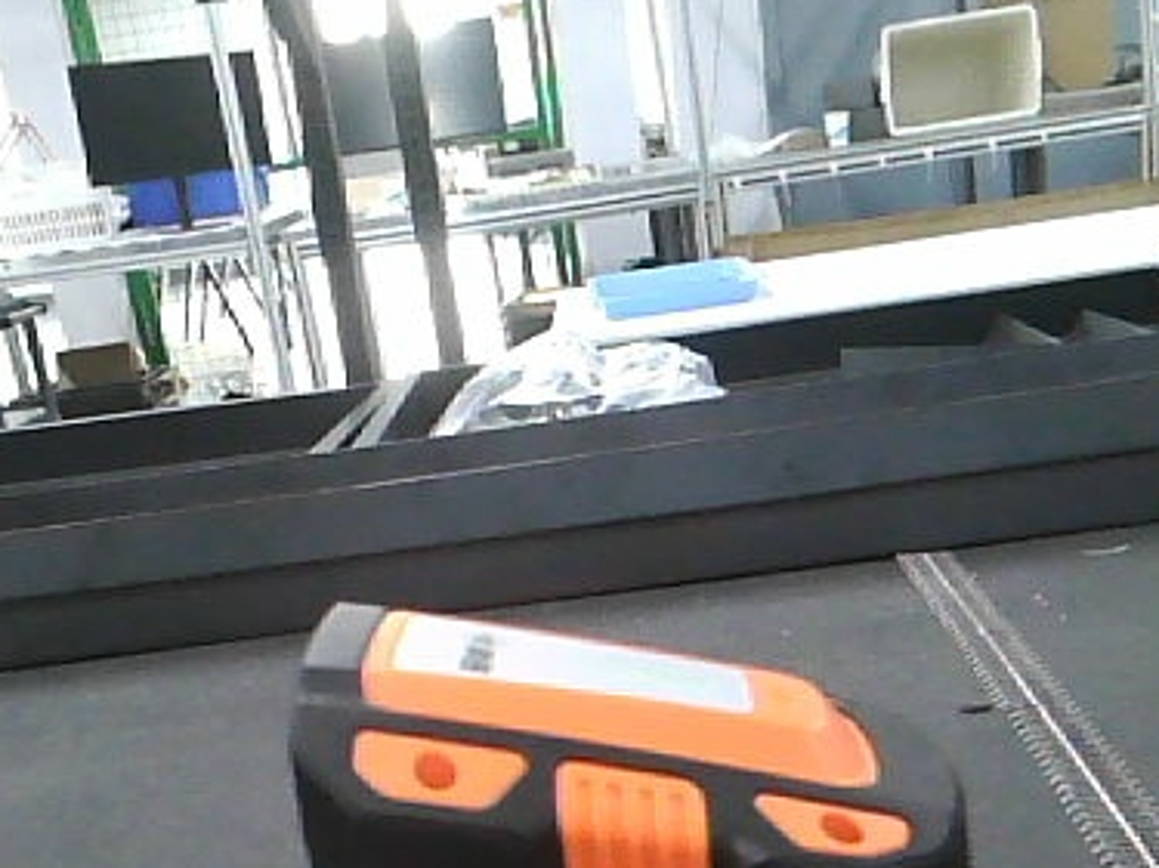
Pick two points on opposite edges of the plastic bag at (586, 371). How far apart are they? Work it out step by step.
Physical span ≈ 25.7 cm
Opposite edges: (462, 389), (700, 355)
Apparent span = √((700 - 462)² + (389 - 355)²) = 240 px
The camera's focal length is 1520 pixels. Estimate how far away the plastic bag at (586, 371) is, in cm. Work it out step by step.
Distance from the camera = focal length · physical span / apparent span = 1520 · 25.7 / 240 = 162.8 cm
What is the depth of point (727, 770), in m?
0.220
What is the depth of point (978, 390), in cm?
103.4
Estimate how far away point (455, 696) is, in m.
0.220
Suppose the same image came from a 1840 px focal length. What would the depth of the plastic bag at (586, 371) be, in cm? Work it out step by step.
Distance from the camera = focal length · physical span / apparent span = 1840 · 25.7 / 240 = 197.0 cm
